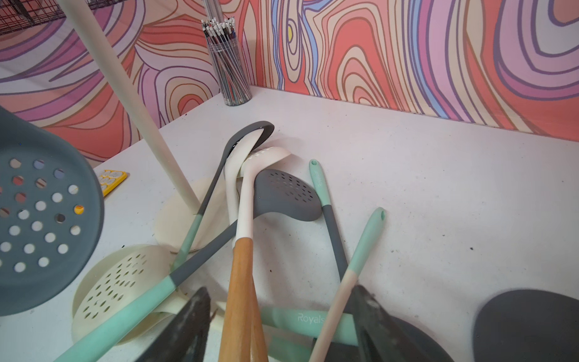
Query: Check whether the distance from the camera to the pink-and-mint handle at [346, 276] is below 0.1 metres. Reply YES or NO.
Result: NO
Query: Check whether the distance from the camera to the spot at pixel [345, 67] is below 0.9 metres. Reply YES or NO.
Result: YES
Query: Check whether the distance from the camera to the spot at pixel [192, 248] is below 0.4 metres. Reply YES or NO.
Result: YES
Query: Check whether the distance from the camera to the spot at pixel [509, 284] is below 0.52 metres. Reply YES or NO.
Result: YES
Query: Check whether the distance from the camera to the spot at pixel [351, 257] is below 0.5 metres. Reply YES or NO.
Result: YES
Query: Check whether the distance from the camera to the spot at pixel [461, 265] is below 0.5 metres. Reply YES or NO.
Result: YES
